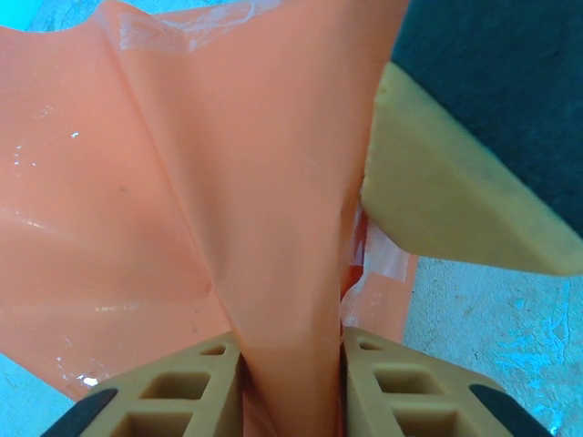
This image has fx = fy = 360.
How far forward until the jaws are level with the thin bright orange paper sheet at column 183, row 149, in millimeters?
The approach depth from the fingertips to the thin bright orange paper sheet at column 183, row 149 is about 24 millimeters.

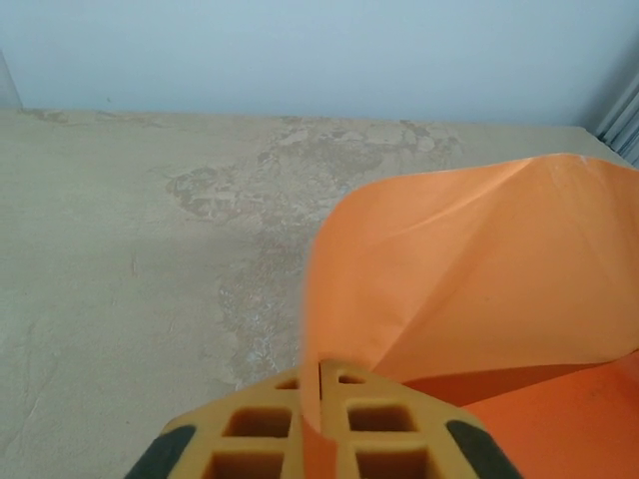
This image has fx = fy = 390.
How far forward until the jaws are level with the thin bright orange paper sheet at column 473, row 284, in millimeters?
The approach depth from the fingertips to the thin bright orange paper sheet at column 473, row 284 is about 14 millimeters.

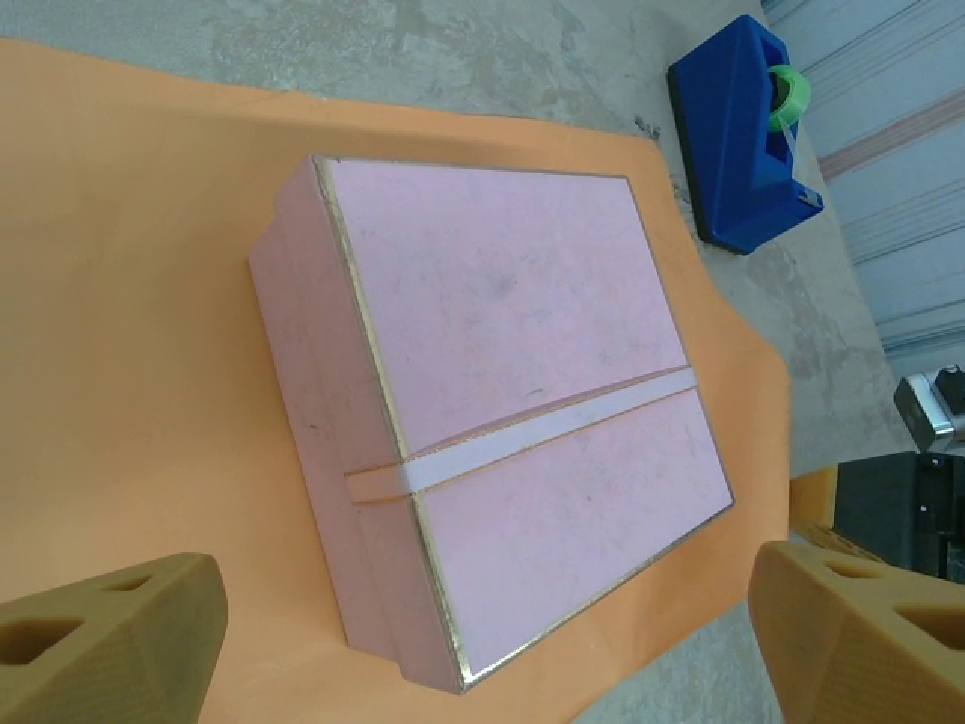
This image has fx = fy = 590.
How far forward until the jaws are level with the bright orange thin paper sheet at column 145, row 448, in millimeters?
The approach depth from the fingertips to the bright orange thin paper sheet at column 145, row 448 is about 79 millimeters.

